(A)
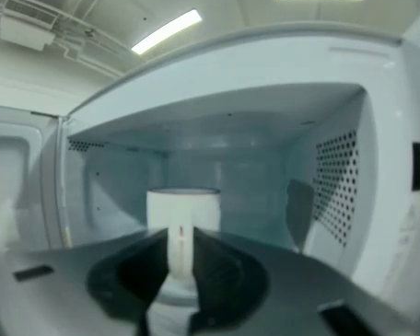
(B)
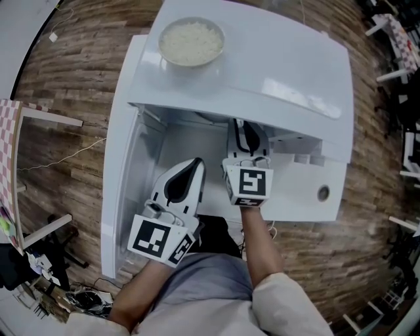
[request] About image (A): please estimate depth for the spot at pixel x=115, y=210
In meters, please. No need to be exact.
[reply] 0.2 m
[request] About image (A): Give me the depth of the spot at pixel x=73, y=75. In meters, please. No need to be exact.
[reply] 1.7 m
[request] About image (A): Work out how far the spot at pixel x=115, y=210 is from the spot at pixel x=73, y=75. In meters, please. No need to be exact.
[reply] 3.7 m
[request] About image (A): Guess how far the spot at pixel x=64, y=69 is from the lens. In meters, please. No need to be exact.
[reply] 1.5 m
